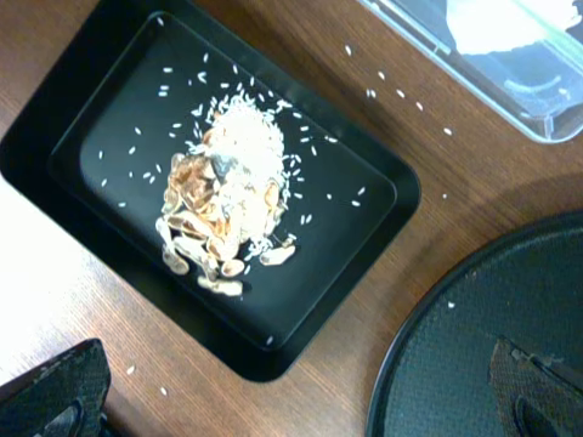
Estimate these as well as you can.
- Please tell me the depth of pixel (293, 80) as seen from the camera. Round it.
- About 28 centimetres
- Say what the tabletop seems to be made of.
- Brown wood or wood-look material
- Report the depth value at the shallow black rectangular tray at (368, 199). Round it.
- About 30 centimetres
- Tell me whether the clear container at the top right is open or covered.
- Open
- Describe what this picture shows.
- A black rectangular tray holding a heap of white rice-like grains and brownish pieces sits on a brown wood-grain table, with scattered grains, a clear container at the top right, a round black object at the right and dark gripper tips at the bottom corners.
